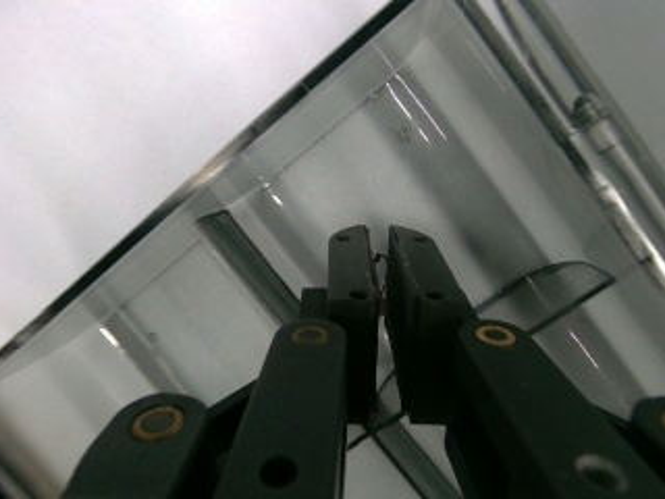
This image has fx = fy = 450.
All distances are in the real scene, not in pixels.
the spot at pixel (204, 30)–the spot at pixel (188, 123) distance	23 millimeters
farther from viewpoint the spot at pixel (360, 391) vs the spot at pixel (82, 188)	the spot at pixel (82, 188)
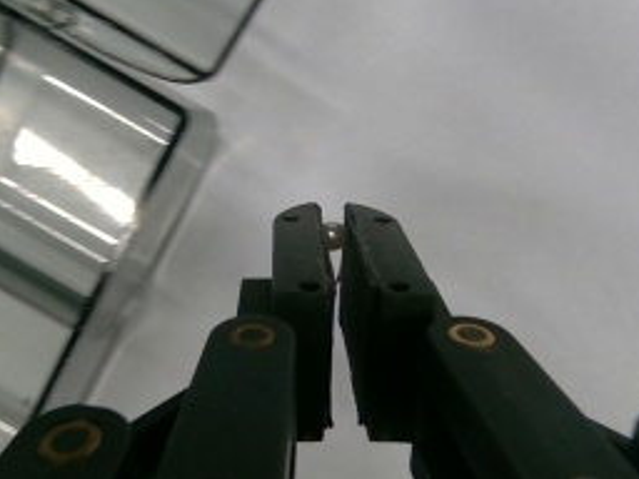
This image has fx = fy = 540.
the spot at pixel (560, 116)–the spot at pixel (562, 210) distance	24 millimeters
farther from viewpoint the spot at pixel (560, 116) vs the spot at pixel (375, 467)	the spot at pixel (375, 467)
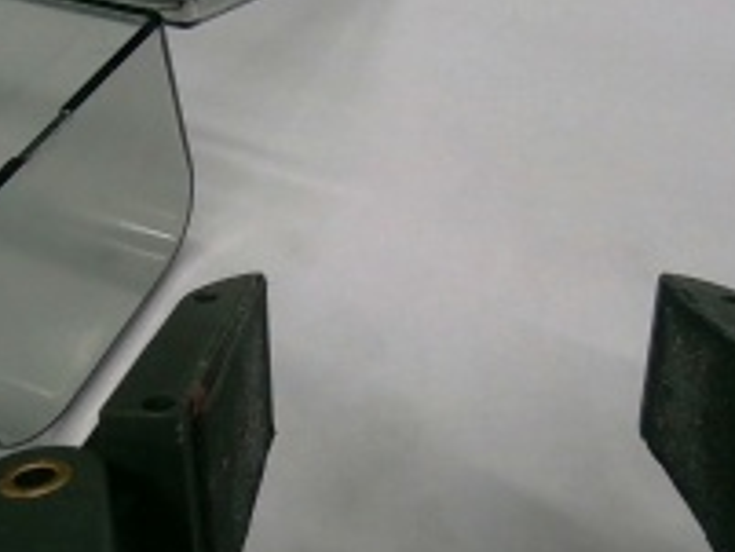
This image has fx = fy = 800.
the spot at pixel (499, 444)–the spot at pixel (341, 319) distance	36 millimeters
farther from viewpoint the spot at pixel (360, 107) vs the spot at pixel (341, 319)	the spot at pixel (360, 107)
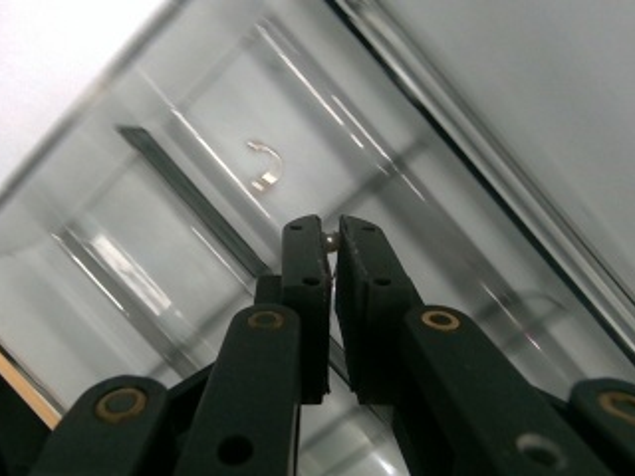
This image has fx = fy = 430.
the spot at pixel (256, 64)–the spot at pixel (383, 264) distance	87 millimeters
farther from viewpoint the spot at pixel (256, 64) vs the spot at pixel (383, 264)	the spot at pixel (256, 64)
